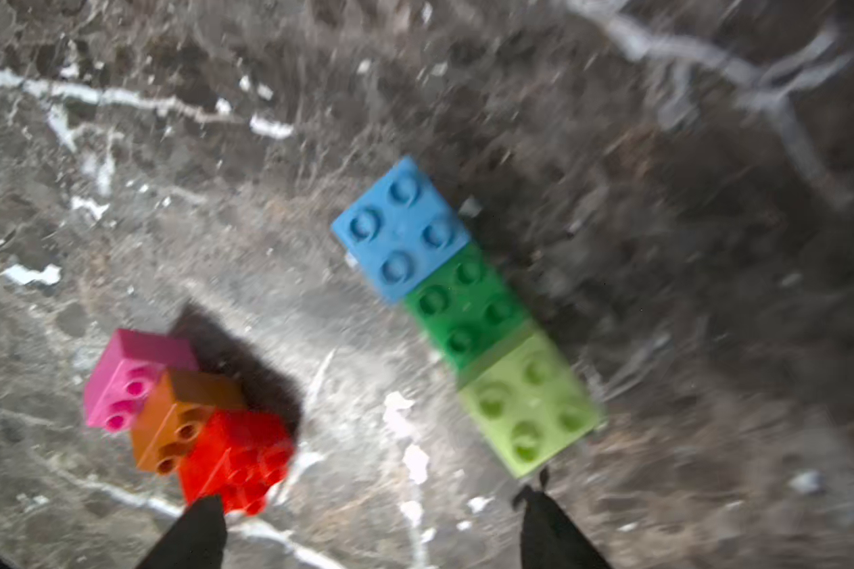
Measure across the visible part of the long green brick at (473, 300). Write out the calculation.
Physical span ~ 3.1 cm
Edges: (428, 335), (501, 280)
Span in the image = sqrt((501 - 428)**2 + (335 - 280)**2) = 91 px
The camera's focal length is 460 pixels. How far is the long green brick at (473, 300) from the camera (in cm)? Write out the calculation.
Distance from the camera = focal length * physical span / span in the image = 460 * 3.1 / 91 = 15.7 cm
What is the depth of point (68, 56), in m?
0.202
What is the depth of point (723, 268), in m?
0.162
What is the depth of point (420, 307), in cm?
16.1
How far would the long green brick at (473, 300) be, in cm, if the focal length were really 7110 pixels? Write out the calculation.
Distance from the camera = focal length * physical span / span in the image = 7110 * 3.1 / 91 = 242.2 cm
